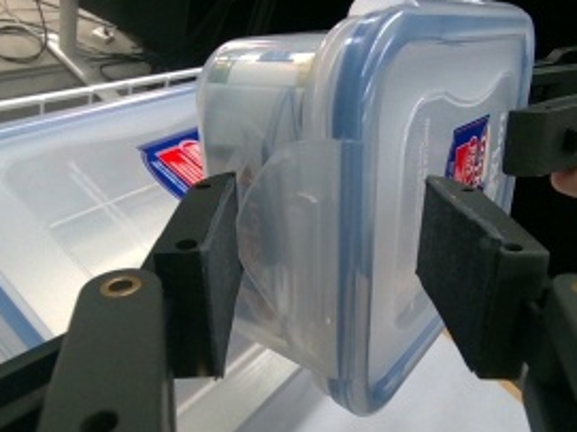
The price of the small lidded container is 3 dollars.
(1) Find the real distance, not the image one, between the point at (484, 109) and the point at (375, 169).
Solution: about 8.1 centimetres
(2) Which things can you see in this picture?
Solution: Clear plastic containers, black gripper fingers, cables
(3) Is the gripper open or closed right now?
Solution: The gripper is open, with its fingers apart.
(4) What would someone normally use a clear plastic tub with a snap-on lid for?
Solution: It is normally used for storing food or other small items.
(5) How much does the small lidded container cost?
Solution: 3 dollars
